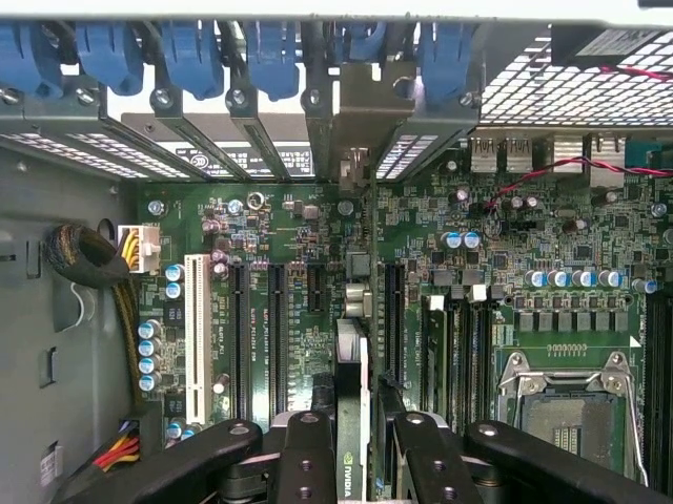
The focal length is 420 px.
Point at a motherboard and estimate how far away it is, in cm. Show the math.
Pixel: (496, 303)
Edge pixels: (152, 346), (644, 315)
Apparent size = √((644 - 152)² + (346 - 315)²) = 493 px
Real size ≈ 26.6 cm
Distance from the camera = focal length × real size / apparent size = 420 × 26.6 / 493 = 22.7 cm
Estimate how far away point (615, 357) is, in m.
0.225
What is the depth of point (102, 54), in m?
0.095
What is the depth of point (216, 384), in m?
0.215
